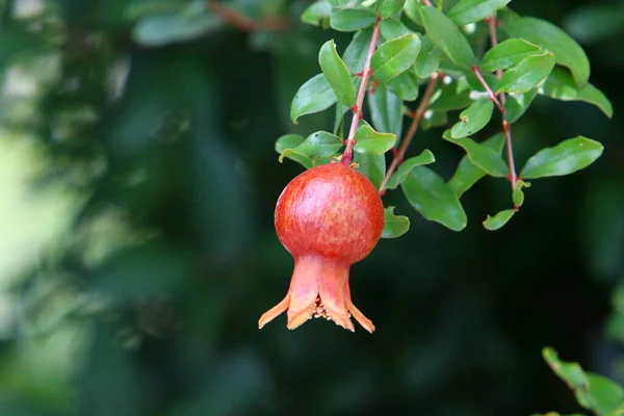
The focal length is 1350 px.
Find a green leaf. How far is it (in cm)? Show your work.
Location: (550, 43)
Endpoints: (505, 14), (589, 70)
Apparent size = sqrt((589 - 505)^2 + (70 - 14)^2) = 101 px
Real size: about 4.4 cm
Distance from the camera = focal length * real size / apparent size = 1350 * 4.4 / 101 = 58.8 cm
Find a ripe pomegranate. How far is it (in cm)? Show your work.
Location: (327, 242)
Endpoints: (314, 315), (339, 163)
Apparent size = sqrt((339 - 314)^2 + (315 - 163)^2) = 154 px
Real size: about 5.6 cm
Distance from the camera = focal length * real size / apparent size = 1350 * 5.6 / 154 = 49.1 cm
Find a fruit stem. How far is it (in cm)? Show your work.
Location: (360, 98)
Endpoints: (345, 164), (378, 18)
Apparent size = sqrt((378 - 345)^2 + (164 - 18)^2) = 150 px
Real size: about 5.6 cm
Distance from the camera = focal length * real size / apparent size = 1350 * 5.6 / 150 = 50.4 cm
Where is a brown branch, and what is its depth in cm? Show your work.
Location: (502, 101)
Endpoints: (488, 18), (515, 188)
Apparent size = sqrt((515 - 488)^2 + (188 - 18)^2) = 172 px
Real size: about 7.1 cm
Distance from the camera = focal length * real size / apparent size = 1350 * 7.1 / 172 = 55.7 cm
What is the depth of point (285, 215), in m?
0.498
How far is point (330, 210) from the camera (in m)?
0.486
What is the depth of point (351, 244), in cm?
49.3
